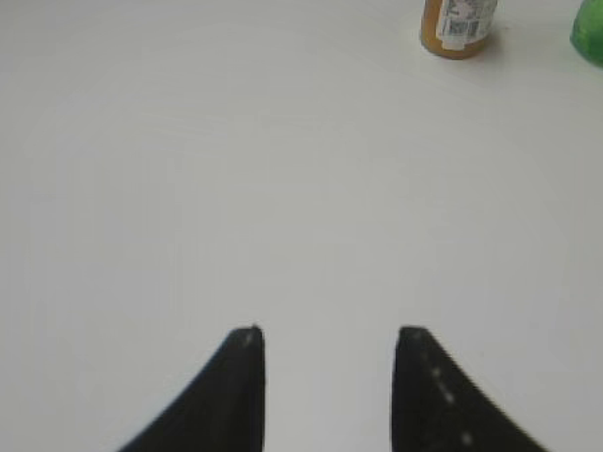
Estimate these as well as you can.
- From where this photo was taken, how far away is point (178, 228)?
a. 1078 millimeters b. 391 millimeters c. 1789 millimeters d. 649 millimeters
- b
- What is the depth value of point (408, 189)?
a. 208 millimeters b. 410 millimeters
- b
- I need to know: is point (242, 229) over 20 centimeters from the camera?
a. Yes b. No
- a
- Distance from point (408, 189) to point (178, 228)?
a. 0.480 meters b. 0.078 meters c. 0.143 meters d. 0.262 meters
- c
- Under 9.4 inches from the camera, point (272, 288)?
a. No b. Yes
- a
